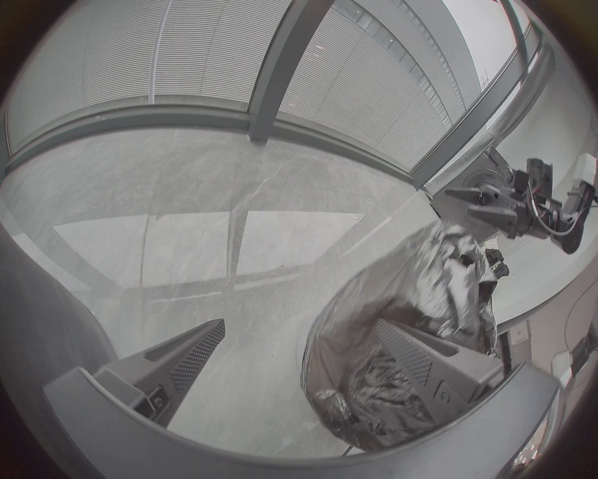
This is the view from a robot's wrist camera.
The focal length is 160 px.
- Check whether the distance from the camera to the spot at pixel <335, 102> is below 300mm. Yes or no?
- no
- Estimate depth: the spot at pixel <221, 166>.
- 387mm
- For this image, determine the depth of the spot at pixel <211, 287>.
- 238mm
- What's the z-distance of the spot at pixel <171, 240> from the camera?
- 243mm
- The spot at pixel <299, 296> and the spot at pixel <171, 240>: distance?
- 256mm
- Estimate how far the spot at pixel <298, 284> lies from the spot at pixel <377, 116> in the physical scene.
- 958mm
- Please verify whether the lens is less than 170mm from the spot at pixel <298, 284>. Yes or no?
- no
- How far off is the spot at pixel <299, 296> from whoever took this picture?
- 295mm
